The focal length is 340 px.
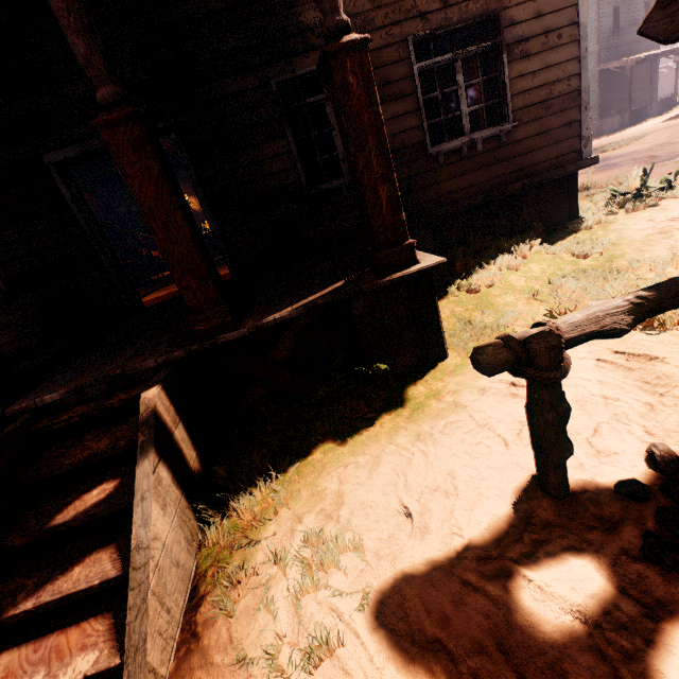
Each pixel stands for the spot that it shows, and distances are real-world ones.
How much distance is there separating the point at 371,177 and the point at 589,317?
1862 millimetres

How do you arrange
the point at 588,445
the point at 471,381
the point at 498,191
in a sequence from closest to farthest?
the point at 588,445, the point at 471,381, the point at 498,191

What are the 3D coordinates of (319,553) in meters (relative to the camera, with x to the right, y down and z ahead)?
(-0.10, 1.13, 1.79)

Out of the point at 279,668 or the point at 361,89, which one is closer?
the point at 279,668

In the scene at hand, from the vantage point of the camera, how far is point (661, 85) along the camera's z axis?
40.2 m

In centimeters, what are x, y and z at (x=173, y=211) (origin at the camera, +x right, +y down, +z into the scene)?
(-124, -96, 254)

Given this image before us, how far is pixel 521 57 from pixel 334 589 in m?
6.93

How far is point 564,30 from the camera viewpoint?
5020mm

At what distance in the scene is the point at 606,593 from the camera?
1.35 m

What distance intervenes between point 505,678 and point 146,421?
7.15 feet

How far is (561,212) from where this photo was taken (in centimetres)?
609

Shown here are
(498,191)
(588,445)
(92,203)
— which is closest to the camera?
(588,445)

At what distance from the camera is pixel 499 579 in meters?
1.51

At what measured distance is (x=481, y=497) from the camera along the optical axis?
1.88 metres

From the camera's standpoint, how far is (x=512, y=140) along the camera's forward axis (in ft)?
17.8

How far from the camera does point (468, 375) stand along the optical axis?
9.68 feet

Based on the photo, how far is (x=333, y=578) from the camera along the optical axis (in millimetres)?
1709

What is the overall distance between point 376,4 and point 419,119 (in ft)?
4.86

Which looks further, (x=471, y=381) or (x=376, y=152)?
(x=471, y=381)

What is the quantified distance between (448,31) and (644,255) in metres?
4.04

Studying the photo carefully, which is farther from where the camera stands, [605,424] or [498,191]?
[498,191]

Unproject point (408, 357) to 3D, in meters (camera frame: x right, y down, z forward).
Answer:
(0.66, 0.17, 3.22)

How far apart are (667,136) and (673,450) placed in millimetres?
17036
